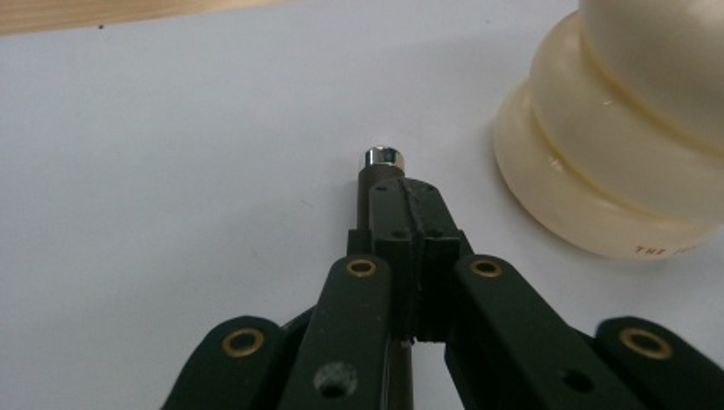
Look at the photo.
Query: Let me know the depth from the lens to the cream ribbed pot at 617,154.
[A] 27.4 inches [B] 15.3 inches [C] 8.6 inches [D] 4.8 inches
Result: [D]
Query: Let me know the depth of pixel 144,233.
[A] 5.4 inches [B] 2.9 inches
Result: [A]
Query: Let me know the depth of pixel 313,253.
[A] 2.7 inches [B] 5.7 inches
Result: [B]
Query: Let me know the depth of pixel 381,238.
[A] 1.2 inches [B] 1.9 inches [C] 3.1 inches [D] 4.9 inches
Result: [C]
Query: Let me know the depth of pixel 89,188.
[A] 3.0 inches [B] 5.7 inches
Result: [B]
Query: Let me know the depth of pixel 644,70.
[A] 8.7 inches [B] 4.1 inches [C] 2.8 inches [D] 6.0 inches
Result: [B]
